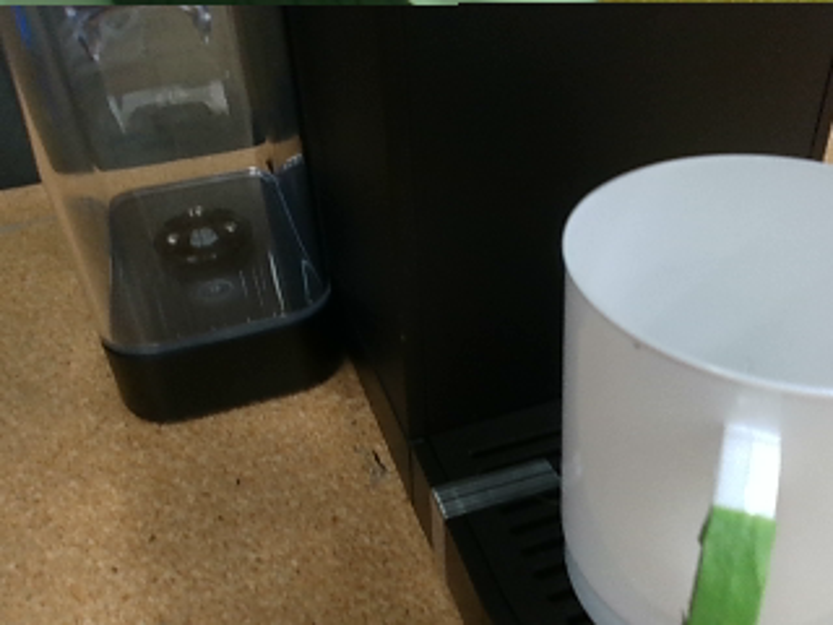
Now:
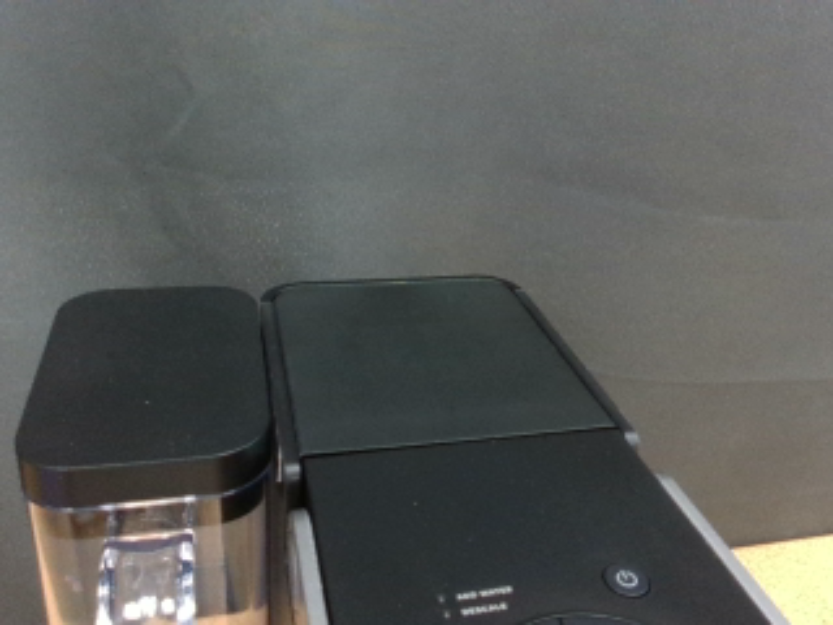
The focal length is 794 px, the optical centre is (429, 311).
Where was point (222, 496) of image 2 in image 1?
out of view
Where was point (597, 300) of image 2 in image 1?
out of view
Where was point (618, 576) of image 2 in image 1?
out of view
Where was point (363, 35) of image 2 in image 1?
out of view
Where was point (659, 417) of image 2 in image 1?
out of view
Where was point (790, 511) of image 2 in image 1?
out of view
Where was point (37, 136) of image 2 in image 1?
out of view
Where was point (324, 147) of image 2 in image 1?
out of view
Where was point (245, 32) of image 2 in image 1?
out of view
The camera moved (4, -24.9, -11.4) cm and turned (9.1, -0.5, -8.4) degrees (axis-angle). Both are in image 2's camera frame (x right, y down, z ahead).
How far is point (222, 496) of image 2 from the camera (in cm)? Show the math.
In image 1: out of view, so can't triangulate
Estimated depth: about 25.4 cm
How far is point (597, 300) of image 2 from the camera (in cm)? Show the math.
In image 1: out of view, so can't triangulate
Estimated depth: about 50.4 cm
